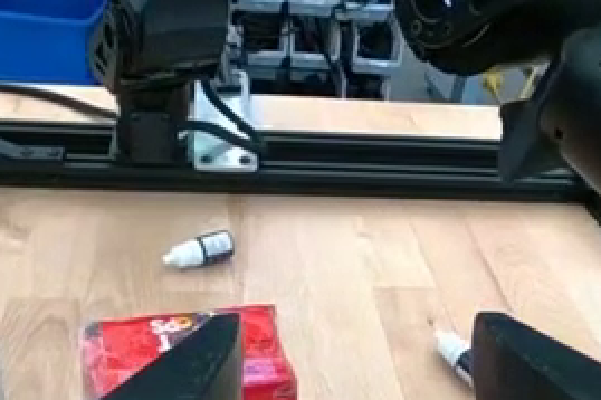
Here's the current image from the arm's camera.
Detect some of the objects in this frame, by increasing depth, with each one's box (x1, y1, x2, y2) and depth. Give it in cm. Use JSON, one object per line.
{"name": "small white bottle", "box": [163, 230, 235, 270], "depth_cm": 48.5}
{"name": "white storage bin", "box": [235, 13, 288, 69], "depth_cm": 212.6}
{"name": "white storage bin", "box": [288, 16, 342, 72], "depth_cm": 214.0}

